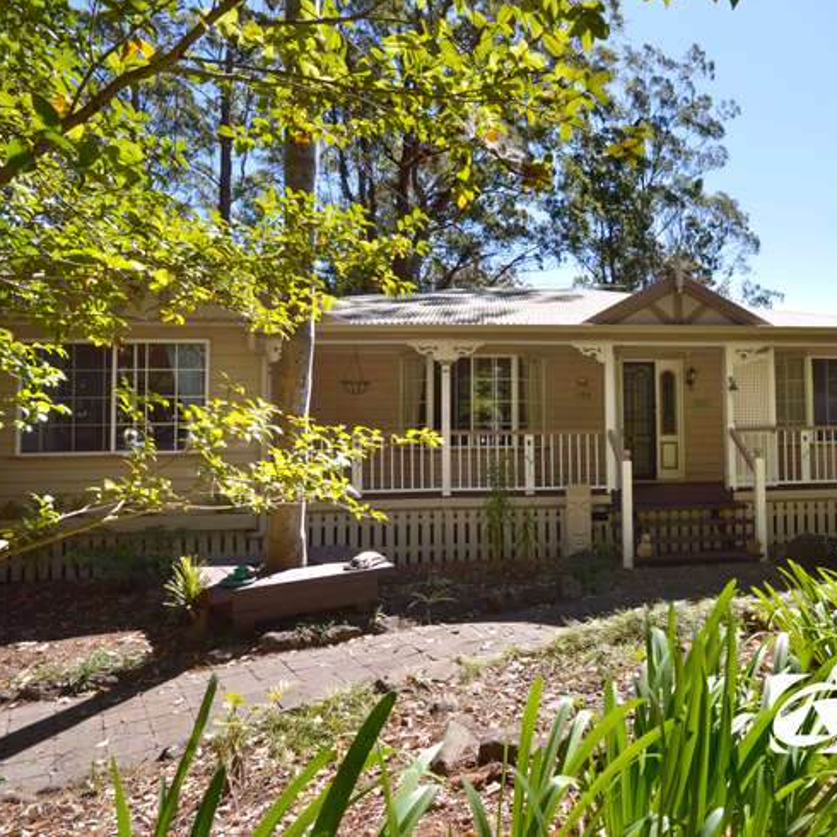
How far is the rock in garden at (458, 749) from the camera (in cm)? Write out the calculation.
Opposite edges: (465, 719), (444, 775)
Physical size ~ 30.0 cm
Size in the image = sqrt((465 - 444)**2 + (775 - 719)**2) = 60 px
Focal length ~ 670 px
Depth = focal length * physical size / size in the image = 670 * 30.0 / 60 = 335.0 cm
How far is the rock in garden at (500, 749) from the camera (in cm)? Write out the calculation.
Opposite edges: (478, 747), (518, 747)
Physical size ~ 19.6 cm
Size in the image = 518 - 478 = 40 px
Depth = focal length * physical size / size in the image = 670 * 19.6 / 40 = 328.3 cm
